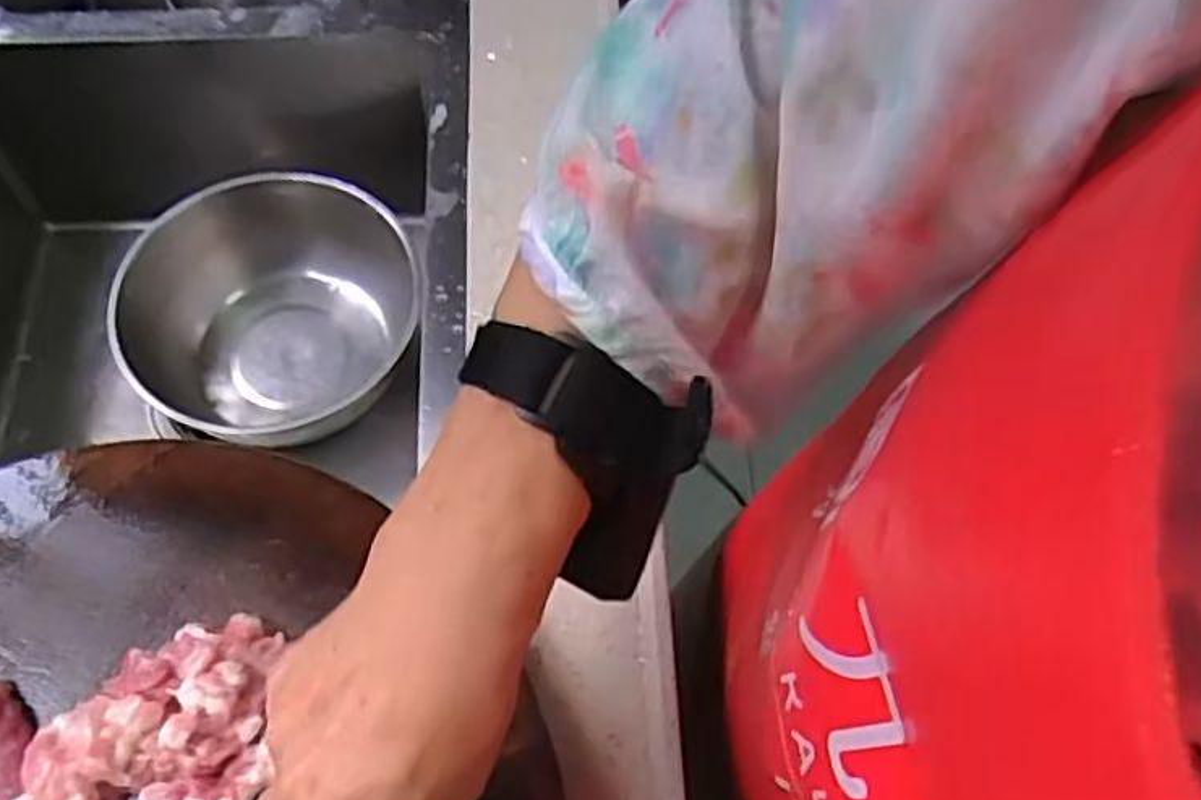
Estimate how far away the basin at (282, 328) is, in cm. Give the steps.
Edges: (105, 312), (421, 310)
Actual span ≈ 24.8 cm
Span in the image = √((421 − 105)² + (312 − 310)²) = 316 px
Focal length ≈ 930 px
Depth = focal length × actual span ÷ span in the image = 930 × 24.8 ÷ 316 = 73.0 cm
